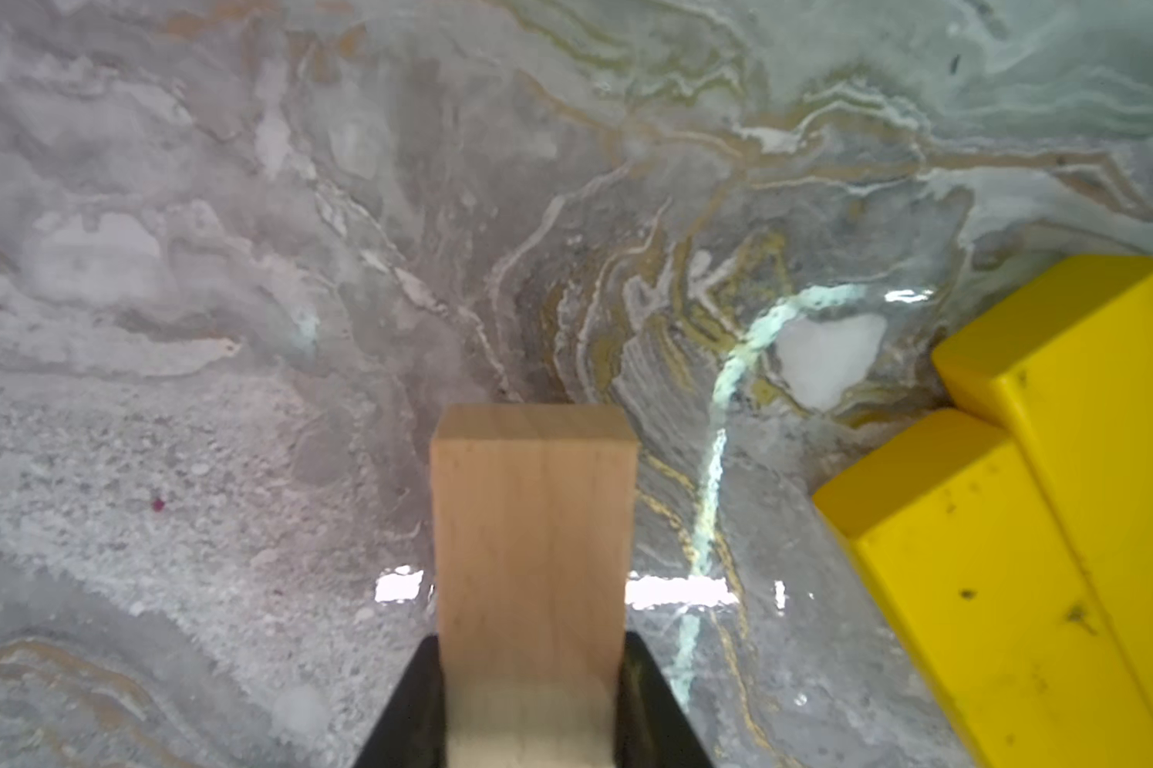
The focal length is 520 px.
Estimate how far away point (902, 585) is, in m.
0.089
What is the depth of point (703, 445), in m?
0.098
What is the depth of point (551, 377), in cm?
9.5
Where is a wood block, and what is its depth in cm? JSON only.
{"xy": [530, 466], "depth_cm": 7.3}
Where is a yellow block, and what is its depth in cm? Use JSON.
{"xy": [935, 511], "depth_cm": 8.6}
